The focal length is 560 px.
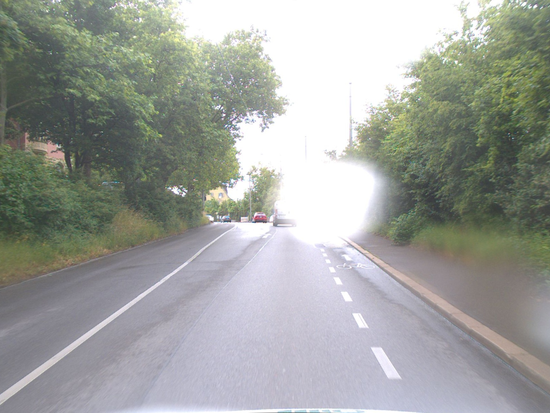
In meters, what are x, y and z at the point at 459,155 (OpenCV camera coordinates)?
(4.83, -1.28, 14.38)

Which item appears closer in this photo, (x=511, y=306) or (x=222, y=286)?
(x=511, y=306)

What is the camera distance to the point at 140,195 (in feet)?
103

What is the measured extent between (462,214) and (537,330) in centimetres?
986

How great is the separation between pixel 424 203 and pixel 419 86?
513cm

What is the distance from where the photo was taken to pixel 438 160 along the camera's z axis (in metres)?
15.6

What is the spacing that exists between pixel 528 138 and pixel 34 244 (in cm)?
1305

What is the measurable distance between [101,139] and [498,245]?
769 inches

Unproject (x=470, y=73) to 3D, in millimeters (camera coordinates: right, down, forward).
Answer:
(4939, -3194, 13828)

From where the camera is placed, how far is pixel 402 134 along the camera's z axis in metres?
21.7

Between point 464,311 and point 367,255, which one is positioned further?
point 367,255

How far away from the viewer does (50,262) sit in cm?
1511

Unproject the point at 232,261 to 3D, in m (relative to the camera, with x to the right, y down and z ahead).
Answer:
(-1.21, 1.51, 16.11)

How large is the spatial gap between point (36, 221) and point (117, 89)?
307 inches

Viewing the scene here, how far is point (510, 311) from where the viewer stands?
7.37m

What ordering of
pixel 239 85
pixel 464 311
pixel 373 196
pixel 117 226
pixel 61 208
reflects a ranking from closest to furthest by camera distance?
pixel 464 311
pixel 61 208
pixel 117 226
pixel 373 196
pixel 239 85

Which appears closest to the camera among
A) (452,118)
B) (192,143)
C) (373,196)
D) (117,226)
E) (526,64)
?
(526,64)

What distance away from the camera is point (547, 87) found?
8.96 m

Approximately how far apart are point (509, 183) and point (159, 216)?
2300cm

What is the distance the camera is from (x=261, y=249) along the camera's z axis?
1983 cm

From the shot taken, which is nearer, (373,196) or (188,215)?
(373,196)

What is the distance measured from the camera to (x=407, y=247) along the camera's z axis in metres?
17.9

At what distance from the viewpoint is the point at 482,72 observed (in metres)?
12.5
